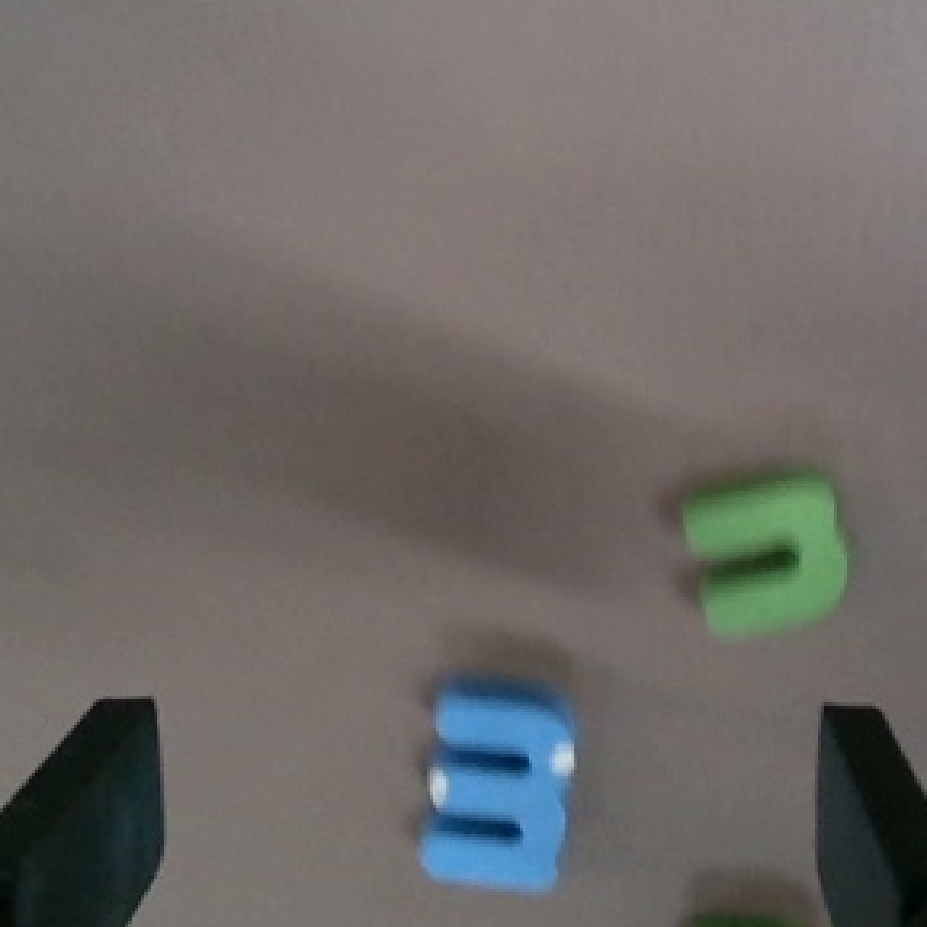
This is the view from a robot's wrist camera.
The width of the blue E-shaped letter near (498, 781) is 2.4 cm.
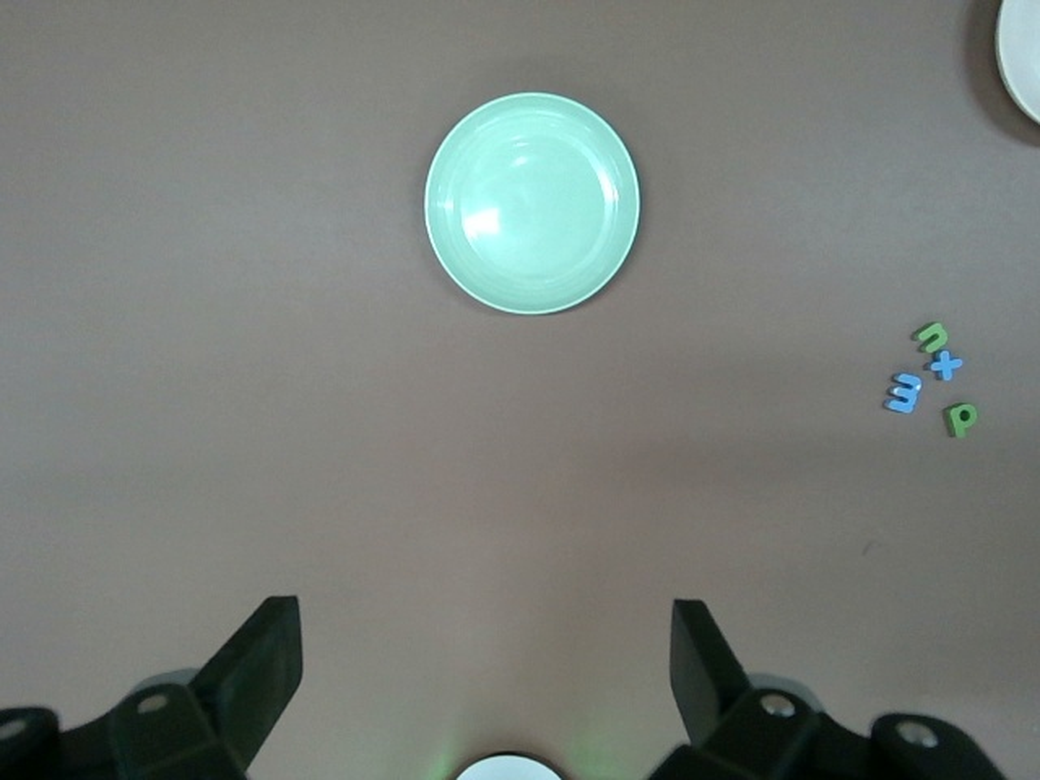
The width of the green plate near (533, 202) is 20.2 cm.
